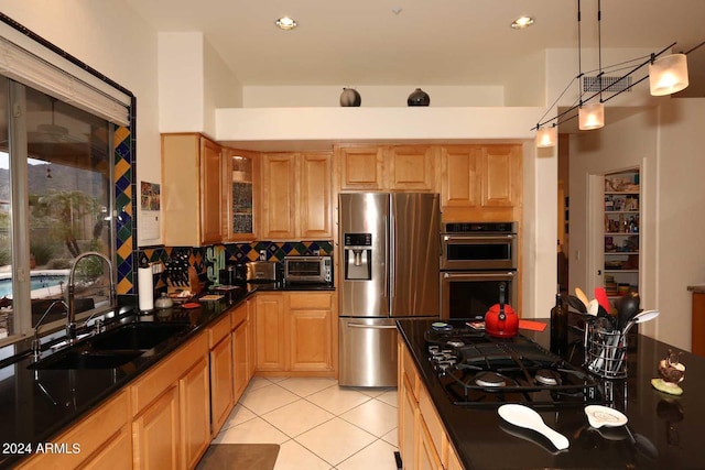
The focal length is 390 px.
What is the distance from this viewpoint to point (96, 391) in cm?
133

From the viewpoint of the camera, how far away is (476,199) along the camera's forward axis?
3543mm

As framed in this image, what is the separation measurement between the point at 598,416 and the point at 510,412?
235 millimetres

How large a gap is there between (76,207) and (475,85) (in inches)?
142

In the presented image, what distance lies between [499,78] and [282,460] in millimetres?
3772

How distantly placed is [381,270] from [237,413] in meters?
1.62

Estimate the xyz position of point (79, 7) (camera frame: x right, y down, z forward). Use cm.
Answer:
(-147, -123, 208)

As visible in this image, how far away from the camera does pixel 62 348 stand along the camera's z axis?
1.79 m

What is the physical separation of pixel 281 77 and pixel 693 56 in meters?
3.69

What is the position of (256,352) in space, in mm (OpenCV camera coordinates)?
(-897, 1097, 3600)

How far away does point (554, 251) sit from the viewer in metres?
3.31

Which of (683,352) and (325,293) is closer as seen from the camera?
(683,352)

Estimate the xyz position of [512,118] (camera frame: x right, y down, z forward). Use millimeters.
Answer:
(1373, -1000, 3312)

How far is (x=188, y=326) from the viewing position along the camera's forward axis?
220cm

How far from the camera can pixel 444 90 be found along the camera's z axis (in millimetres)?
3988

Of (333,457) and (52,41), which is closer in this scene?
(52,41)

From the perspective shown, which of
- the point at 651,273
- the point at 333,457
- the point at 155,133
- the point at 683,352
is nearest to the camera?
the point at 683,352

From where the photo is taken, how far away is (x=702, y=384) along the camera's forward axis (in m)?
1.35

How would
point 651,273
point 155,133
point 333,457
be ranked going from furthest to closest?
point 651,273 > point 155,133 > point 333,457

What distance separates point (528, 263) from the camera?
3.44 m

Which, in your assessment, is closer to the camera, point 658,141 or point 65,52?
point 65,52

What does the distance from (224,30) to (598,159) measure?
12.9ft

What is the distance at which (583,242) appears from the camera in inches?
175
